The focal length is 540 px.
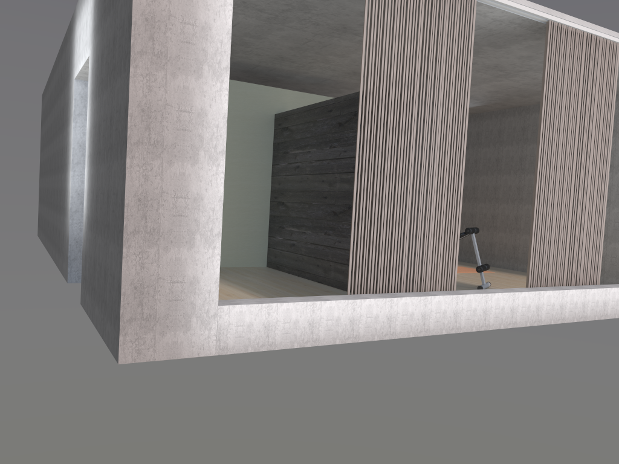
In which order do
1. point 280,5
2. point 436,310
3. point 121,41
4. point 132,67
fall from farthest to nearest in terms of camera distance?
point 280,5, point 436,310, point 121,41, point 132,67

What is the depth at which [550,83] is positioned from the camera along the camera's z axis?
499 centimetres

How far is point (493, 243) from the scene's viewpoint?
9478 millimetres

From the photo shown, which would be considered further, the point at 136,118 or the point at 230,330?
the point at 230,330

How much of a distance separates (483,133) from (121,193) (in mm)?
8054

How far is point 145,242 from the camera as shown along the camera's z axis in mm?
3054

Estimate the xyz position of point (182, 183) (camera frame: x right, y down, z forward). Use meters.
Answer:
(-0.74, -0.28, 3.14)

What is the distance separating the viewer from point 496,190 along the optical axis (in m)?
9.45

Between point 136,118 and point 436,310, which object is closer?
point 136,118

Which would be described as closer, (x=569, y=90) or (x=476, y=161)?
(x=569, y=90)

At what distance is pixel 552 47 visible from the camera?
4.95 metres

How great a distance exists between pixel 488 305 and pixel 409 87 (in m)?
1.90

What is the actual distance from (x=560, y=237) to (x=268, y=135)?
4.01 meters

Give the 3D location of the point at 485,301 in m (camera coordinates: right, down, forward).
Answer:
(1.47, 0.58, 4.46)

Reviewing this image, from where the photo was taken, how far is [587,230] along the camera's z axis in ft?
17.8

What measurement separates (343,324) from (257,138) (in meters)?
4.20

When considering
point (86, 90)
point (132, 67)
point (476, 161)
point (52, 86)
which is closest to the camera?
point (132, 67)

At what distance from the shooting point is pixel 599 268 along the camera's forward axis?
5.56m

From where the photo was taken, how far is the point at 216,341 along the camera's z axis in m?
3.32

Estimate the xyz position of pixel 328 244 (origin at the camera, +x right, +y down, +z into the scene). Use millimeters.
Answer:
(219, 142, 6154)

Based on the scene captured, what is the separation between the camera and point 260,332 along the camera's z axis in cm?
346

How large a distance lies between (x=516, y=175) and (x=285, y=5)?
222 inches

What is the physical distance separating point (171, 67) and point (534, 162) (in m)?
7.27
